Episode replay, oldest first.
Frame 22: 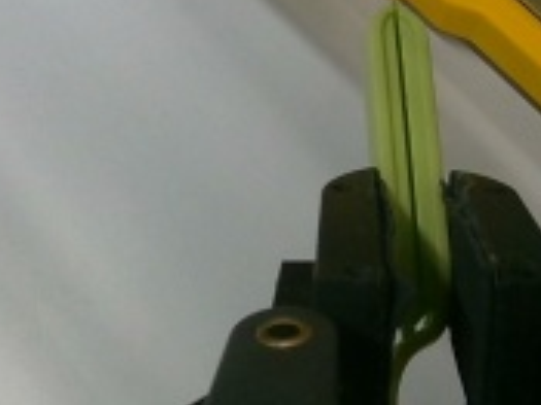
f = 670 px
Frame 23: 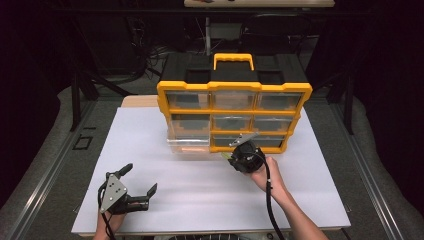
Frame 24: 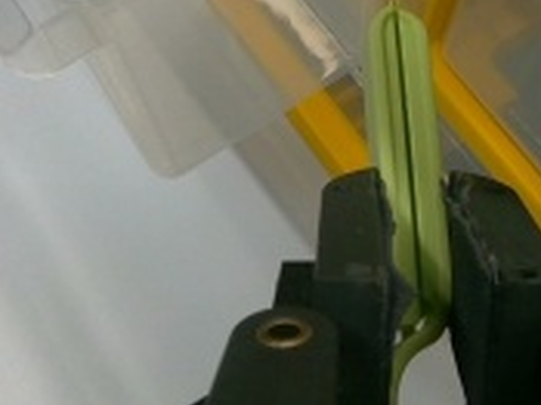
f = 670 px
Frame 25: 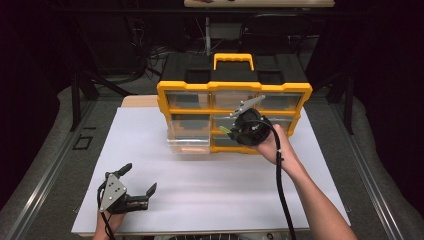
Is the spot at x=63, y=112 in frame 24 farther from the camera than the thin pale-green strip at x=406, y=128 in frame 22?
yes
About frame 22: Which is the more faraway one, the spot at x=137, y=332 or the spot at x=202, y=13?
the spot at x=202, y=13
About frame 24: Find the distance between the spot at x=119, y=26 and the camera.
121 mm
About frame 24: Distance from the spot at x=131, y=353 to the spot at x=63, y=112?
120 mm
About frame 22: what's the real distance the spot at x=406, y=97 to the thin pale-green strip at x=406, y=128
4 mm
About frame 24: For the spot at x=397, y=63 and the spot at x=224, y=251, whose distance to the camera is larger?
the spot at x=224, y=251
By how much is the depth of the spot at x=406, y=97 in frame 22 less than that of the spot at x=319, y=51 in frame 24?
92 mm
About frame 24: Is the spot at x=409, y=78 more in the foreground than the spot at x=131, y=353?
yes
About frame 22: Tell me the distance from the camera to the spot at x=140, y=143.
201 mm
